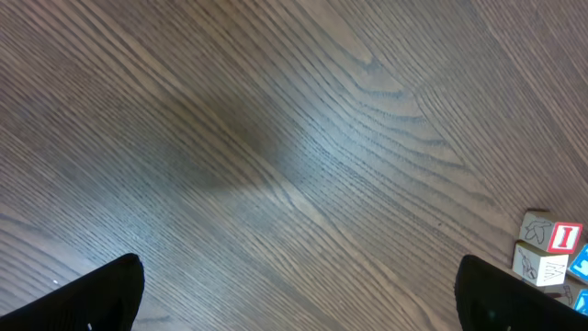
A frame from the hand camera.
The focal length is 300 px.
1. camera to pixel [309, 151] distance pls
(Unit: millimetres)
252 millimetres
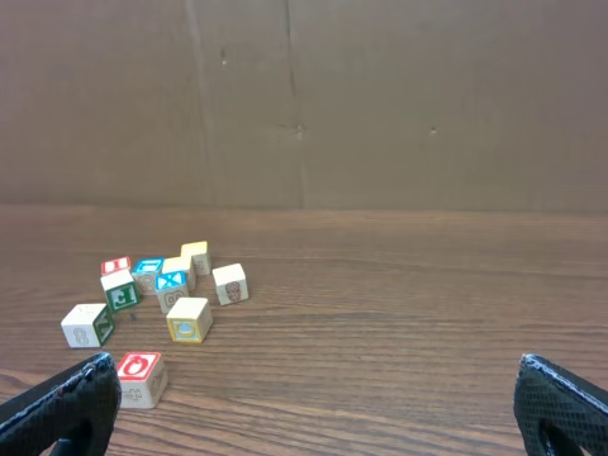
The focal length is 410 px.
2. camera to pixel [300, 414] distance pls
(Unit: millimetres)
307 millimetres
